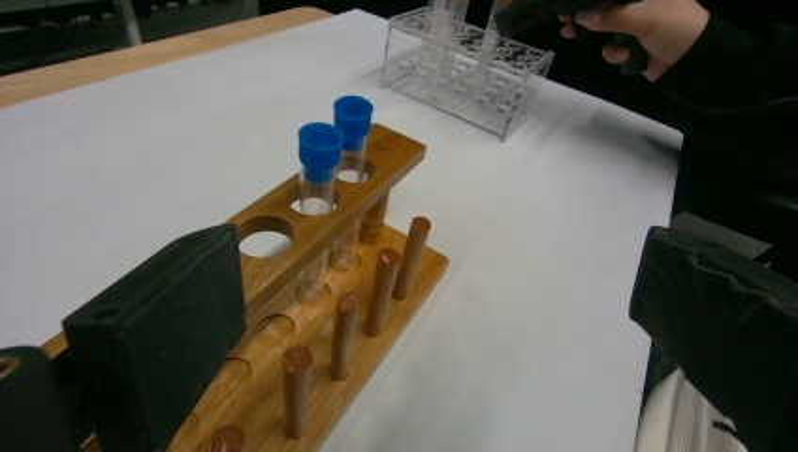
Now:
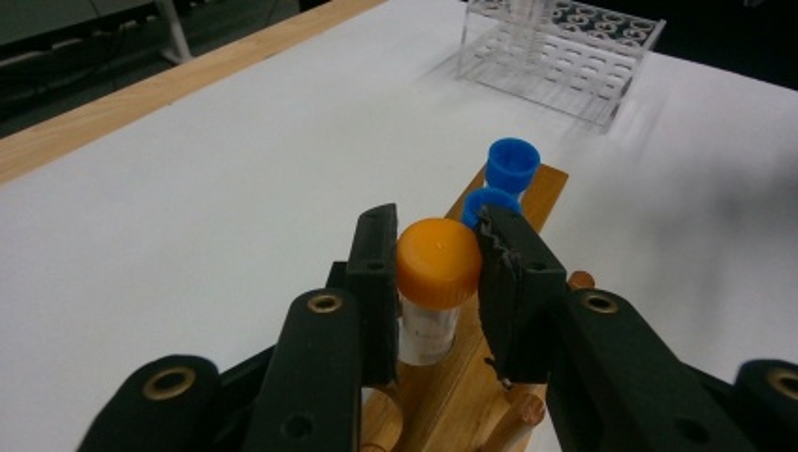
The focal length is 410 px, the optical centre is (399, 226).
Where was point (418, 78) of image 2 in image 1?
[347, 82]
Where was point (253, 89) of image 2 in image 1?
[188, 76]
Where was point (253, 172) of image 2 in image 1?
[175, 145]
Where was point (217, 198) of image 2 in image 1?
[135, 163]
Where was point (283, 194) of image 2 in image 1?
[200, 165]
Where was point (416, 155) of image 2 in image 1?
hidden
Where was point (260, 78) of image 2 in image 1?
[197, 67]
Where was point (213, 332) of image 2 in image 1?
[111, 271]
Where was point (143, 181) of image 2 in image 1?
[63, 143]
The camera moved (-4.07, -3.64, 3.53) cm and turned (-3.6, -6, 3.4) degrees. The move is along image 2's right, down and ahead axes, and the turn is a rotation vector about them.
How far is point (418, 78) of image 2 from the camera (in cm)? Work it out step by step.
Match in image 1: (347, 82)
Lens distortion: small
Without the rotation = (347, 82) rotated by (3.6, 6, -3.4) degrees = (380, 56)
Shift in x = 380 − 418 = -38 px
Pixels from centre = 380 − 399 = -19 px
Depth = (focal length × move right − pixels from centre × move ahead) / shift = (410 × (-4.07) − (-19) × 3.53) / (-38) = (-1668.7 − (-67.07)) / (-38) = -1601.63 / (-38) = 42.1 cm
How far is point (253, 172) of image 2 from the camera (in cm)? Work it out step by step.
Match in image 1: (175, 145)
Lens distortion: small
Without the rotation = (175, 145) rotated by (3.6, 6, -3.4) degrees = (221, 134)
Shift in y = 134 − 172 = -38 px
Pixels from centre = 134 − 226 = -92 px
Depth = (focal length × move down − pixels from centre × move ahead) / shift = (410 × (-3.64) − (-92) × 3.53) / (-38) = (-1492.4 − (-324.76)) / (-38) = -1167.64 / (-38) = 30.7 cm
